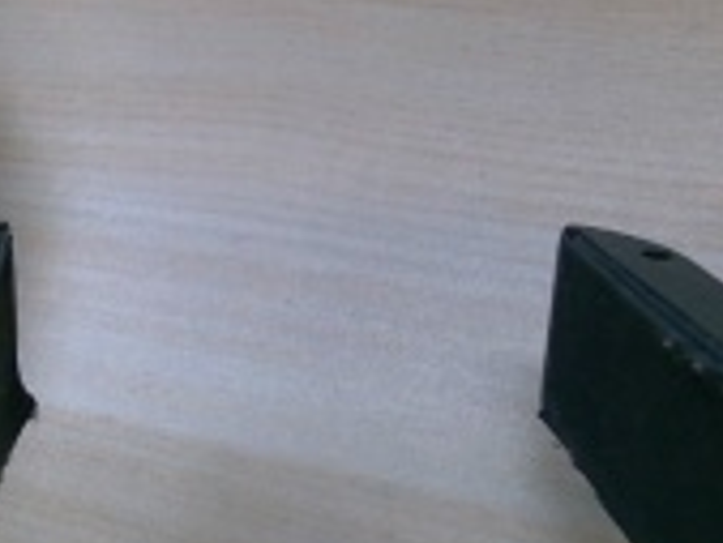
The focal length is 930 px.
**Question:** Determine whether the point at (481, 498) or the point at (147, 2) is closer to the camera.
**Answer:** The point at (481, 498)

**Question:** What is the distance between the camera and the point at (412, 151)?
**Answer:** 14.5 cm

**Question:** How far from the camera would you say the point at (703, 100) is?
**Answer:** 14.1 cm

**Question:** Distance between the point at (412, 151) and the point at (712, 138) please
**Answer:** 4.1 cm

